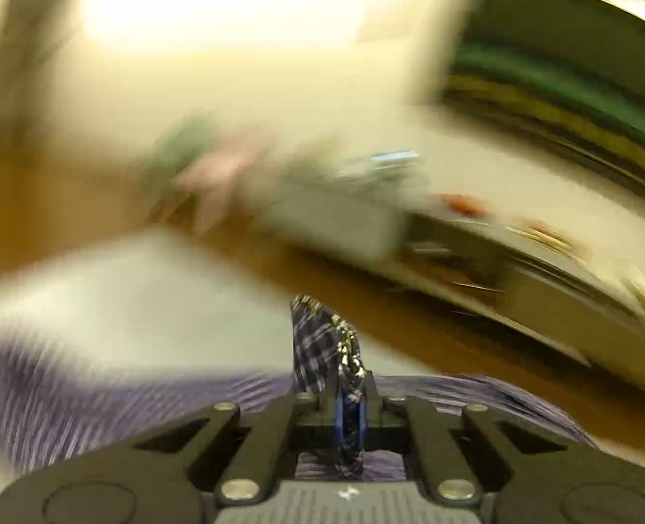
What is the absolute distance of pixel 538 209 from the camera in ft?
4.631

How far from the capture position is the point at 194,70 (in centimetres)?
215.4

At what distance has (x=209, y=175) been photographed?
1.977m

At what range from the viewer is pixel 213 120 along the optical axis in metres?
2.181

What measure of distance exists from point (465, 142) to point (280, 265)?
1013mm

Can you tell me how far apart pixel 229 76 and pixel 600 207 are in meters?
2.130

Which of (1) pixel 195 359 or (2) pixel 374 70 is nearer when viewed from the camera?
(1) pixel 195 359

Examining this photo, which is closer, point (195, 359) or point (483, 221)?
point (195, 359)

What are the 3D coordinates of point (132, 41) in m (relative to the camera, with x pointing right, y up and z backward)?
(-1.579, 1.859, -2.354)

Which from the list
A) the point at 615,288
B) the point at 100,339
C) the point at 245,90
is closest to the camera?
the point at 100,339

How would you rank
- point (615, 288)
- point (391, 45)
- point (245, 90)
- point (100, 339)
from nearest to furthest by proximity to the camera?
point (100, 339)
point (615, 288)
point (391, 45)
point (245, 90)

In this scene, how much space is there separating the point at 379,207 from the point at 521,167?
0.669 m

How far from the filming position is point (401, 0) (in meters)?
1.468

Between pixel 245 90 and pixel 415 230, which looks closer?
pixel 415 230

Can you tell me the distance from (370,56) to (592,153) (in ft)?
3.689

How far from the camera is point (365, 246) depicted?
1.518 meters

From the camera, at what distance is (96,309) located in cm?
30.6

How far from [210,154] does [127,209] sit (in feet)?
2.075

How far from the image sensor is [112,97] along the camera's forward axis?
2632 mm

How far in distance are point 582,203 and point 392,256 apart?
0.887m

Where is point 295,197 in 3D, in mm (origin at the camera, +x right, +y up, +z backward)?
(-121, 289, -1632)

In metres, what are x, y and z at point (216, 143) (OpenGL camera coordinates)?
(-0.674, 0.760, -2.210)

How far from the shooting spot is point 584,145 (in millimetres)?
1180
